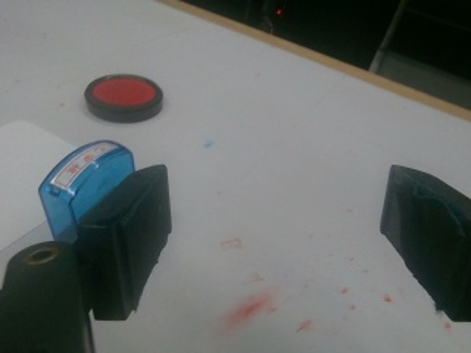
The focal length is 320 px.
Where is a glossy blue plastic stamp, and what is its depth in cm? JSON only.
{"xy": [91, 171], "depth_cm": 15.5}
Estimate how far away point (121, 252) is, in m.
0.07
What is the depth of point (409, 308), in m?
0.19
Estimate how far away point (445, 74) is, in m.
1.48
